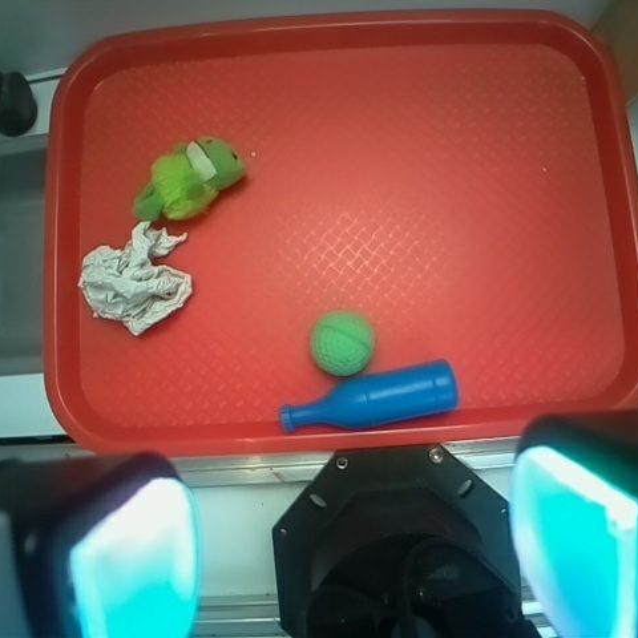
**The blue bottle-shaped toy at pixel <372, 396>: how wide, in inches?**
1.2 inches

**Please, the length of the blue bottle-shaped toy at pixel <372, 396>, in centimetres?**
11.0 centimetres

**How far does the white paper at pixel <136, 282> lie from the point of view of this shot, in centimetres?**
27.5 centimetres

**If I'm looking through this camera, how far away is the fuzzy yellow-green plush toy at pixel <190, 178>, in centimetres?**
27.2 centimetres

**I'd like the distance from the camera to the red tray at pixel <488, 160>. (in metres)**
0.304 metres

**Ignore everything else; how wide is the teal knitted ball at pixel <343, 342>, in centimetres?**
4.0 centimetres

